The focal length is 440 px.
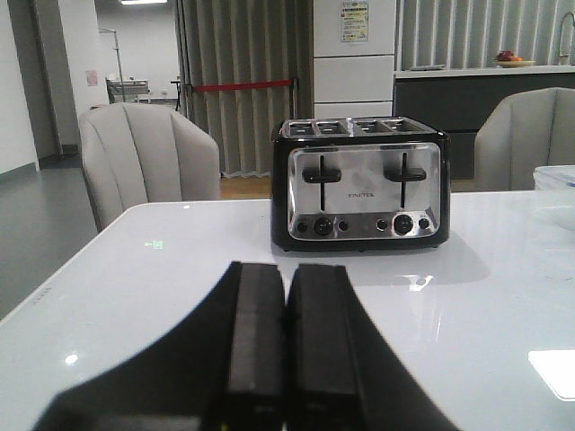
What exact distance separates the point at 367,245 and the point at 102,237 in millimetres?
446

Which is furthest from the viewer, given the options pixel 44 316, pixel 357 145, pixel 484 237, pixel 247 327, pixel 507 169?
pixel 507 169

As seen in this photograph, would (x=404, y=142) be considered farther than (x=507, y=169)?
No

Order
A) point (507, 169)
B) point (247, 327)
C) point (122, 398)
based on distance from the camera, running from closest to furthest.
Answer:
1. point (122, 398)
2. point (247, 327)
3. point (507, 169)

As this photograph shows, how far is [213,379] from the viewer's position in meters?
0.068

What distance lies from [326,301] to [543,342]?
430 mm

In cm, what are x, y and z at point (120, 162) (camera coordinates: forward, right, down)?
(140.1, -53.0, -10.3)

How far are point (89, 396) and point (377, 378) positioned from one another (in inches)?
1.74

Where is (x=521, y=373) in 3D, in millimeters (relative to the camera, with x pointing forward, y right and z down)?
(393, 206, 157)

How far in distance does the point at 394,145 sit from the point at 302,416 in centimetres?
56.8

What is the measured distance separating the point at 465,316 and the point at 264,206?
1.577 feet

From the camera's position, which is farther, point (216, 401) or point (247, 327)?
point (247, 327)

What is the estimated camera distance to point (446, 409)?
354 mm

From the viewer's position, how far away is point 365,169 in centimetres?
62.1

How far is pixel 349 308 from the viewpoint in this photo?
0.095 meters

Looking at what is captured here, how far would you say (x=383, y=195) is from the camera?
0.630 metres

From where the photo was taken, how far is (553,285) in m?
0.543

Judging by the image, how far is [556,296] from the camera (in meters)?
0.516

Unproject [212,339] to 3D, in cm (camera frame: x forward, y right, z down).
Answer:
(8.0, -1.4, 2.6)

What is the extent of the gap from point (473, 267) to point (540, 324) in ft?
0.464

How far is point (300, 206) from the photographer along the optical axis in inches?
25.00

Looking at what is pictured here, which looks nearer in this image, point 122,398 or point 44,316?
point 122,398

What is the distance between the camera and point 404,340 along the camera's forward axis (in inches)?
17.41
